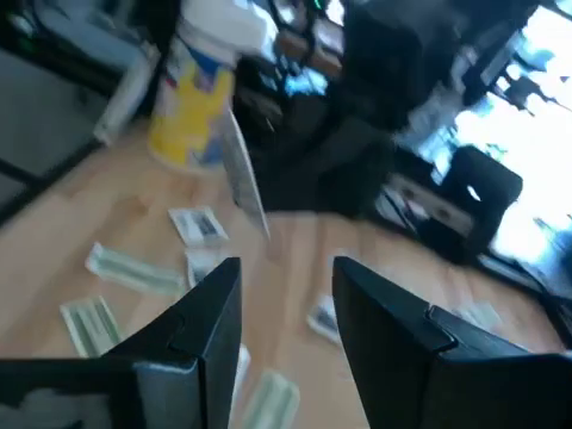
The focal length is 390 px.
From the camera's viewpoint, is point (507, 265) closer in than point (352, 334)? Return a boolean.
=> False
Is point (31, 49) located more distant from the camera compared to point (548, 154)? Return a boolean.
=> False
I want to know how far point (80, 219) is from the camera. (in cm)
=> 37.6 centimeters.
